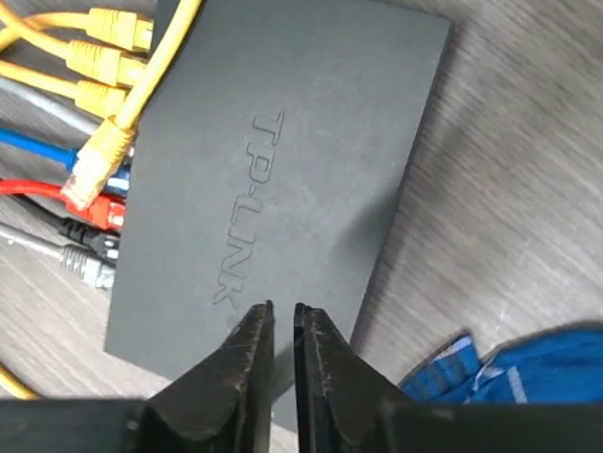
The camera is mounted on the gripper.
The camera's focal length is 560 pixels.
**Question:** When you look at this picture and think about how far things are from the camera, which would you say is nearer, the spot at pixel (x=229, y=27) or the spot at pixel (x=328, y=354)?
**Answer:** The spot at pixel (x=328, y=354).

**Question:** Give the depth of the spot at pixel (x=288, y=48) relative to the camera. (Unit: cm) Roughly is fine.
**Answer:** 19 centimetres.

**Question:** In this picture, how far from the camera is the spot at pixel (x=31, y=164), in cm? Roughly is fine.
**Answer:** 26 centimetres.

**Question:** How far is the spot at pixel (x=342, y=232) from me, looking through this camera, in cm? Roughly is fine.
**Answer:** 19 centimetres.

**Question:** Depth to the spot at pixel (x=518, y=26), please. (Unit: cm) Roughly is fine.
**Answer:** 19 centimetres.

